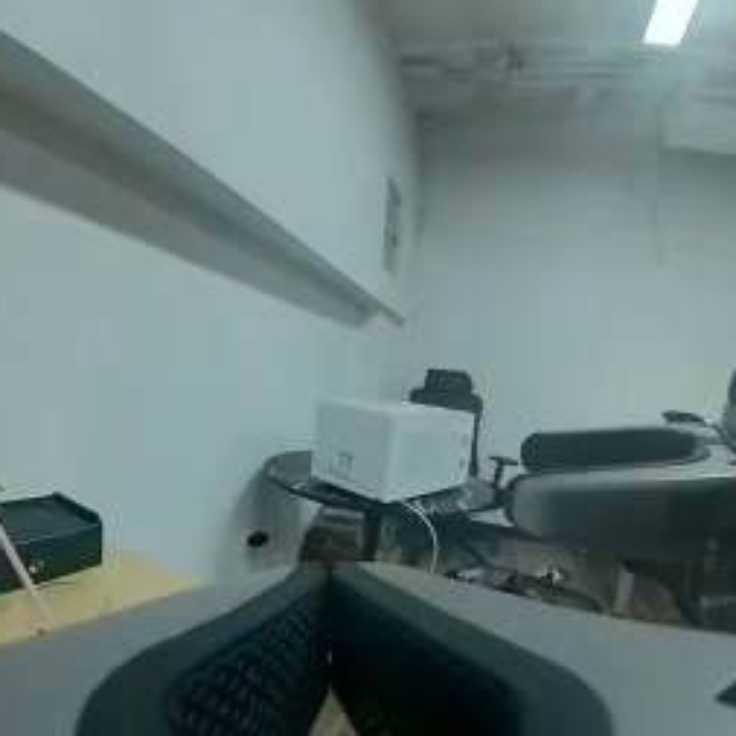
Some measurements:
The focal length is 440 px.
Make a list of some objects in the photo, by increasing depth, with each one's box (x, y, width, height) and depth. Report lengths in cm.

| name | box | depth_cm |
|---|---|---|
| white box | [311, 399, 163, 101] | 116.2 |
| black round table | [265, 451, 232, 110] | 142.5 |
| black office chair | [410, 369, 73, 108] | 273.3 |

